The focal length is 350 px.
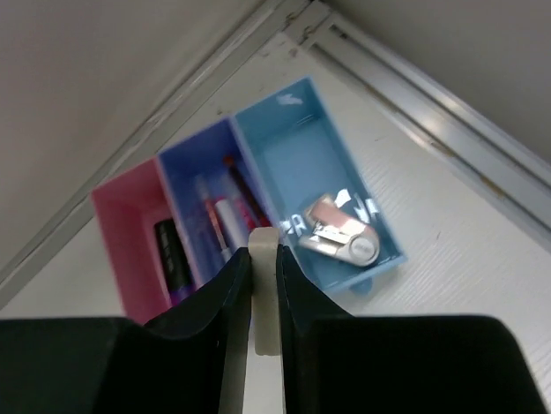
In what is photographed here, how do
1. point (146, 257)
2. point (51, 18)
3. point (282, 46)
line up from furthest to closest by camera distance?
1. point (282, 46)
2. point (146, 257)
3. point (51, 18)

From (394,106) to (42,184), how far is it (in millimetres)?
381

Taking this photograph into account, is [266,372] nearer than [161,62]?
Yes

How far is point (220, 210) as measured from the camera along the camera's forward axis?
33.9cm

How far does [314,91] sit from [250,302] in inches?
8.21

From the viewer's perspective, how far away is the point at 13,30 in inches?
9.93

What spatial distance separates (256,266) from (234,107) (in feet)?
0.912

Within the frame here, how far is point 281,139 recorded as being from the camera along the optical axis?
0.348 m

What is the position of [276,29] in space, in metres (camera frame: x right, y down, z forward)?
(0.001, -0.202, 0.396)

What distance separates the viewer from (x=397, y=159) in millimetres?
325

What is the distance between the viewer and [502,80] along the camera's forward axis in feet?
0.941

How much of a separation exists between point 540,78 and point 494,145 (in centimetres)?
7.1

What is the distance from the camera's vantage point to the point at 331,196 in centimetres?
32.5

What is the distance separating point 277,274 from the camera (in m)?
0.111

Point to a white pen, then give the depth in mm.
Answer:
[265, 321], 133 mm

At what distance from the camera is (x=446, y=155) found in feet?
1.068

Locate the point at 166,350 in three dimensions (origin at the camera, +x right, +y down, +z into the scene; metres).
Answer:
(-0.014, 0.018, 0.043)

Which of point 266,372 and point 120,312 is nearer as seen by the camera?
point 266,372
